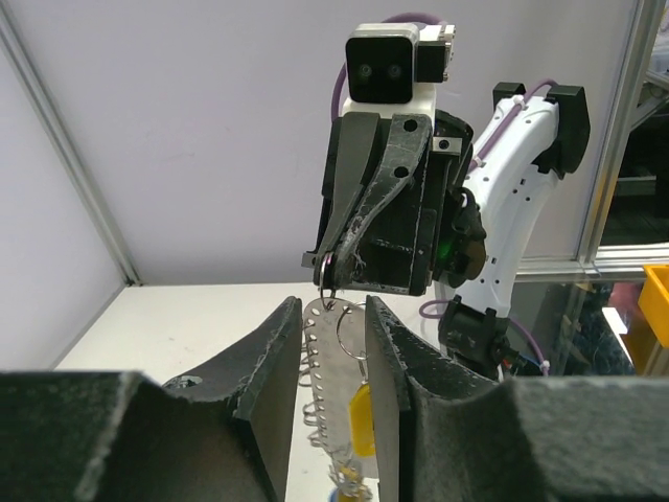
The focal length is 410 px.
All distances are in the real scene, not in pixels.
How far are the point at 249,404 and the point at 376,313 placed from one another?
67mm

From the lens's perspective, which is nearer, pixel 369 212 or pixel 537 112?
pixel 369 212

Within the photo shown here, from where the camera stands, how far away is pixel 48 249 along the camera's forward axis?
0.789m

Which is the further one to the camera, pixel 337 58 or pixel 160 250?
pixel 160 250

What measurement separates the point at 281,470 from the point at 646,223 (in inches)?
97.27

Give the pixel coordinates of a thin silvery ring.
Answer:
(328, 274)

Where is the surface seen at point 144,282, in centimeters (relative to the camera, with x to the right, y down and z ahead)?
(-47.5, 6.9, 101.9)

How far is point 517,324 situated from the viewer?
67.3cm

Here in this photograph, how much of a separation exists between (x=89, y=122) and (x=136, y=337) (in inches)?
16.89

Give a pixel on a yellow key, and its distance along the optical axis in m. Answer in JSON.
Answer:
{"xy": [362, 418], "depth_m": 0.181}

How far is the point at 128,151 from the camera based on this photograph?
816 millimetres

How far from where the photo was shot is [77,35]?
0.698 metres

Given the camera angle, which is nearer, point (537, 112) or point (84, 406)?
point (84, 406)

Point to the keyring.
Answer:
(355, 333)

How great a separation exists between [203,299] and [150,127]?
36.0cm

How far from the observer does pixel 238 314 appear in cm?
81.6

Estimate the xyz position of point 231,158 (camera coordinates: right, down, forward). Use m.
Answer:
(-0.200, -0.187, 0.790)

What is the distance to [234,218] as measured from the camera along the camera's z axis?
87.0 centimetres

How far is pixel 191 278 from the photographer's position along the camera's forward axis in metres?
0.988

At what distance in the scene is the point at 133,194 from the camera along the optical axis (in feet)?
2.869

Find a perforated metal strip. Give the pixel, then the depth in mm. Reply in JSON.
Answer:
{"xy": [336, 377], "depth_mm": 183}
